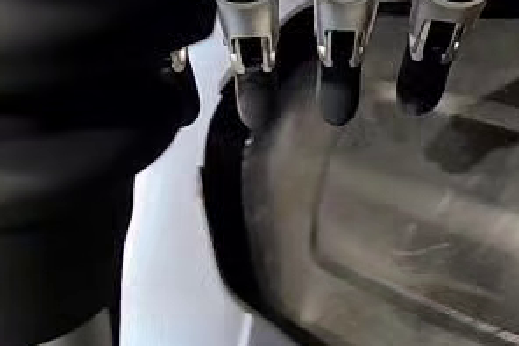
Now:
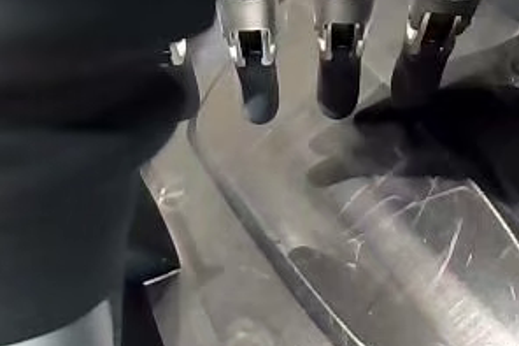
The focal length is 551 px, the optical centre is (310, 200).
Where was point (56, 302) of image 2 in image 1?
on the gripper
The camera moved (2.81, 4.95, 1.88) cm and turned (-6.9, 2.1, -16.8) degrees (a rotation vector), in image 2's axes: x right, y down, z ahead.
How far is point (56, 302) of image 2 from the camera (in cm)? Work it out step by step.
In image 1: it moves with the camera, so can't triangulate
Depth ≈ 6.7 cm
